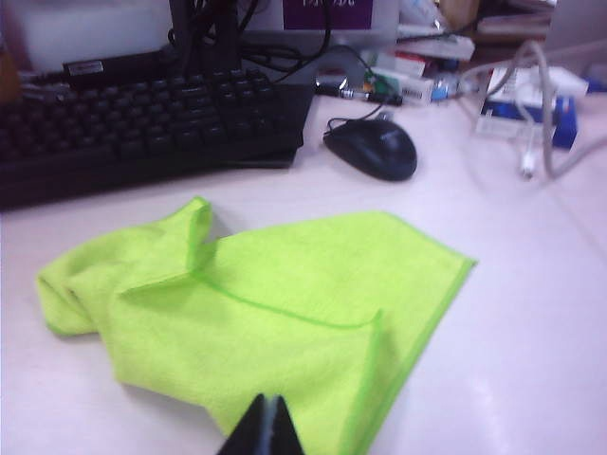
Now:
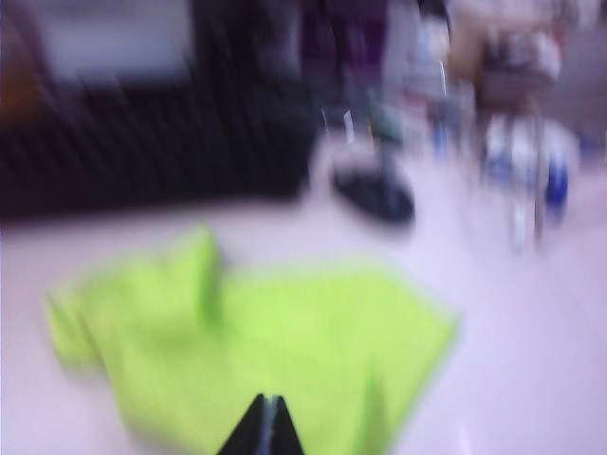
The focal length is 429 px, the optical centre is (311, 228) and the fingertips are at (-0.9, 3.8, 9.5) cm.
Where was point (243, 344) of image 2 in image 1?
[240, 304]
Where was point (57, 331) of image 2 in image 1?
[49, 306]
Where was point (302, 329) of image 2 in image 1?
[302, 282]
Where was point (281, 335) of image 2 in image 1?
[280, 290]
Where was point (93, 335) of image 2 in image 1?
[85, 306]
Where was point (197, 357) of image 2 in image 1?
[191, 320]
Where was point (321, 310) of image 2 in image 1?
[321, 262]
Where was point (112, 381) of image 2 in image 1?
[106, 348]
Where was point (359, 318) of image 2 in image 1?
[363, 266]
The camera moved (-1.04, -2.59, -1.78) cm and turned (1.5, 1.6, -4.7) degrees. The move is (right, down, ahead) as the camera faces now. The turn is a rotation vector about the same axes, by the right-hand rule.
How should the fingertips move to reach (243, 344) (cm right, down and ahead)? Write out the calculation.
Match in image 1: (240, 304)
Lens distortion: small
With the camera's turn undone = (240, 304) rotated by (-1.5, -1.6, 4.7) degrees = (221, 309)
Parallax in y = 309 - 344 = -35 px
Pixels from centre = 309 - 228 = 81 px
Depth = (focal length * move down - pixels from centre * move ahead) / parallax = (429 * (-2.59) - 81 * (-1.78)) / (-35) = (-1111.11 - (-144.18)) / (-35) = -966.93 / (-35) = 27.6 cm
Right of the camera = (x - centre x) * depth / focal length = (243 - 311) * 27.6 / 429 = -4.4 cm
Down from the camera = (y - centre y) * depth / focal length = (344 - 228) * 27.6 / 429 = 7.5 cm
Offset = (right, down, depth) - fingertips = (-4.4, 7.5, 27.6) - (-0.9, 3.8, 9.5) = (-3.5, 3.7, 18.1) cm
If I closed now, would that point be between the fingertips? no
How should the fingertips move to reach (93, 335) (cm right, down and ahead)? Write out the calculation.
Match in image 1: (85, 306)
Lens distortion: small
With the camera's turn undone = (85, 306) rotated by (-1.5, -1.6, 4.7) degrees = (62, 299)
Parallax in y = 299 - 335 = -36 px
Pixels from centre = 299 - 228 = 71 px
Depth = (focal length * move down - pixels from centre * move ahead) / parallax = (429 * (-2.59) - 71 * (-1.78)) / (-36) = (-1111.11 - (-126.38)) / (-36) = -984.73 / (-36) = 27.4 cm
Right of the camera = (x - centre x) * depth / focal length = (93 - 311) * 27.4 / 429 = -13.9 cm
Down from the camera = (y - centre y) * depth / focal length = (335 - 228) * 27.4 / 429 = 6.8 cm
Offset = (right, down, depth) - fingertips = (-13.9, 6.8, 27.4) - (-0.9, 3.8, 9.5) = (-13.0, 3.0, 17.9) cm
If I closed now, would that point be between the fingertips? no
